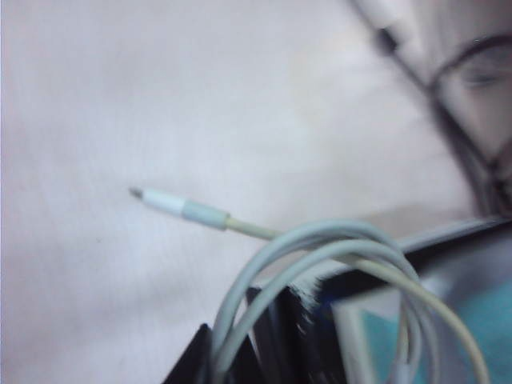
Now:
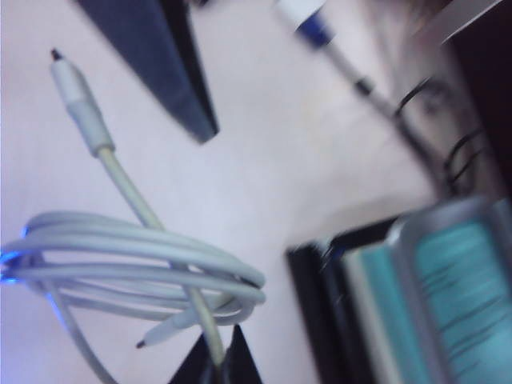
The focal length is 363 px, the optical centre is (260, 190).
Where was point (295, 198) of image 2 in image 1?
[269, 202]
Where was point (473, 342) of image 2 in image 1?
out of view
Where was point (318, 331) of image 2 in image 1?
out of view
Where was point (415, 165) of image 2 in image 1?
[452, 160]
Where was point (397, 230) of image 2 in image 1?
[432, 290]
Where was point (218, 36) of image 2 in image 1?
out of view
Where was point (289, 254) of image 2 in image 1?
[249, 292]
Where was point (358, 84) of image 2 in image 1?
[382, 32]
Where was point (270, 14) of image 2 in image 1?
out of view
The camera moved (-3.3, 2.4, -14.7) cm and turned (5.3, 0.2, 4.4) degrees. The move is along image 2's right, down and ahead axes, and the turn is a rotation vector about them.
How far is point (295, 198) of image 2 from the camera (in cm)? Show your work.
Match in image 1: (269, 202)
Lens distortion: small
Without the rotation = (269, 202) rotated by (-5.3, -0.2, -4.4) degrees = (270, 235)
Disparity in y = 235 - 198 = 37 px
Pixels from centre = 235 - 190 = 45 px
Depth = (focal length * move down - pixels from centre * move ahead) / disparity = (363 * 2.4 - 45 * (-14.7)) / 37 = (871.2 - (-661.5)) / 37 = 1532.7 / 37 = 41.4 cm
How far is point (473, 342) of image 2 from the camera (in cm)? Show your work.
Match in image 1: out of view, so can't triangulate
Depth by eye: about 32.6 cm
